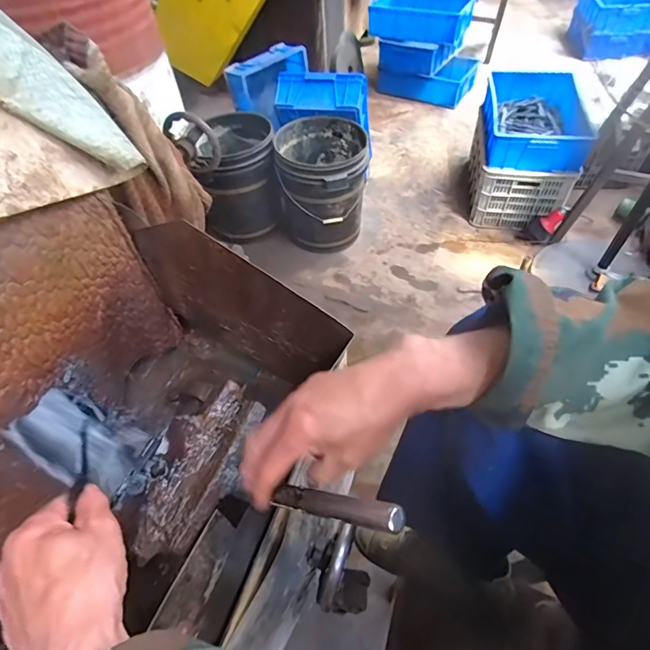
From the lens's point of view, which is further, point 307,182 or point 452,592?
point 307,182

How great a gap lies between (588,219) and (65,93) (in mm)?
2132

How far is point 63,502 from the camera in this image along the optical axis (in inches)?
12.61

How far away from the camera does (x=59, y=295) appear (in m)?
0.488

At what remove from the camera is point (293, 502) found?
1.196ft

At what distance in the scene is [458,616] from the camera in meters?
0.626

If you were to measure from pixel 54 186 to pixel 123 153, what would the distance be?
87 mm

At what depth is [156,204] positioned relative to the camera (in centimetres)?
65.6

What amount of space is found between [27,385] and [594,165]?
101.77 inches

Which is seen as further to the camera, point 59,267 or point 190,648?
point 59,267

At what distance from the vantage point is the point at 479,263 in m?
1.827

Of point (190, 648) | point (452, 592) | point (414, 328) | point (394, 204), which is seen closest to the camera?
point (190, 648)

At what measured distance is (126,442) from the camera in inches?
21.78

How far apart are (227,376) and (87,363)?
196 mm

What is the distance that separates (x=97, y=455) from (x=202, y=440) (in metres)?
0.189

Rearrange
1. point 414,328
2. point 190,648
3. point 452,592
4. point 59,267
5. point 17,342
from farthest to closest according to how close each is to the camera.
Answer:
point 414,328, point 452,592, point 59,267, point 17,342, point 190,648

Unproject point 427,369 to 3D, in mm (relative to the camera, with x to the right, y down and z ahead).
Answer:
(74, 32, 312)

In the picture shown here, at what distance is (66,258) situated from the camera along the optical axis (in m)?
0.481

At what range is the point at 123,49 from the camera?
1.538 metres

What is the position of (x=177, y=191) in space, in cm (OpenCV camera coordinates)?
(-23.2, -21.0, 67.6)

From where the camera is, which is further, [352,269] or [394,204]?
[394,204]

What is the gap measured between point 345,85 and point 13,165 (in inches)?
66.21

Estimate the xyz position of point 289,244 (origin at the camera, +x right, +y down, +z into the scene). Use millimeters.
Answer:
(-159, -364, 1943)
